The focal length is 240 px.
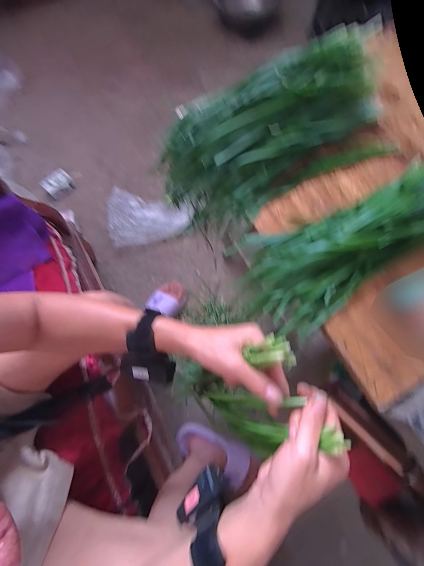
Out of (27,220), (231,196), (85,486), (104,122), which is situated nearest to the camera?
(231,196)

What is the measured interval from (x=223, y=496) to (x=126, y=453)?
35.0 cm

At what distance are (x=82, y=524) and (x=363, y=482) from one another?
82.1cm

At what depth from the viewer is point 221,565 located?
230 mm

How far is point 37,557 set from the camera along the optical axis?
1.071 ft

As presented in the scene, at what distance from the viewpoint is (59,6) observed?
1.369 meters

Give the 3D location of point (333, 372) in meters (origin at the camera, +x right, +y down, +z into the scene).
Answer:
(0.387, 0.286, 0.774)

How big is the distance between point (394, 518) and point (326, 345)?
0.462 meters

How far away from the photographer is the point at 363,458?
80.7 cm

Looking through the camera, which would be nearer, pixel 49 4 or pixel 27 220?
pixel 27 220

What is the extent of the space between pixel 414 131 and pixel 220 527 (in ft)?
2.215

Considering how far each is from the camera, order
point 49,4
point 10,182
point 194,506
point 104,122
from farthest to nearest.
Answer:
point 49,4 → point 104,122 → point 10,182 → point 194,506

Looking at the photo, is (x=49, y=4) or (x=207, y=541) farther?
(x=49, y=4)

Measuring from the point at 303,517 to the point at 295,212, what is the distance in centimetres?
97.5

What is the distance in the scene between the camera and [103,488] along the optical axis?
46.8cm

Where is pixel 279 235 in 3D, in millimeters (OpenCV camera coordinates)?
(102, -71, 370)

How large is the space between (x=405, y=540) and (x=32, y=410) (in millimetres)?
913

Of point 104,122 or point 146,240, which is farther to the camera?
point 104,122

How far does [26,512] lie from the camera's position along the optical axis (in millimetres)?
364

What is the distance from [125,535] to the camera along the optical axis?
35.5cm

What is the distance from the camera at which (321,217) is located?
1.250 ft

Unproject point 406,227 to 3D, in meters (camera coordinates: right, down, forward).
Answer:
(0.262, -0.075, 0.328)

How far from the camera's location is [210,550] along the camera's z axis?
0.793 ft
